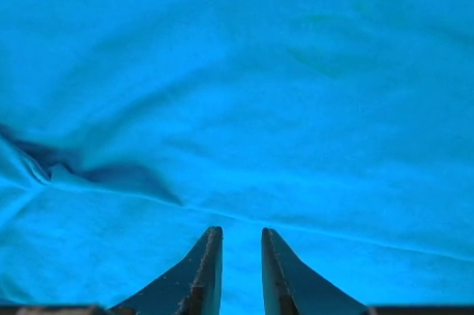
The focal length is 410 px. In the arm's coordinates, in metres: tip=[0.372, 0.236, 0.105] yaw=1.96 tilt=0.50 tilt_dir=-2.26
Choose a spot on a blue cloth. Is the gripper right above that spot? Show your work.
Blue cloth: pixel (357, 97)
Spot straight below the gripper: (281, 154)
Gap right in the image ≈ 0.038 m
Gap up in the image ≈ 0.034 m
Image right, in the arm's axes = (cos(yaw), sin(yaw)) = (cos(1.96), sin(1.96)) = (-0.379, 0.925)
Image up, in the arm's axes = (-sin(yaw), cos(yaw)) = (-0.925, -0.379)
Move = gap right × image right + gap up × image up = 0.038 × (-0.379, 0.925) + 0.034 × (-0.925, -0.379) = (-0.046, 0.022) m
Target = tip + move = (0.372, 0.236) + (-0.046, 0.022) = (0.326, 0.258) m
Length of the move = √((-0.046)² + 0.022²) = 0.051 m
Lined up (within 0.02 m)? 0.051 ≥ 0.02, so no
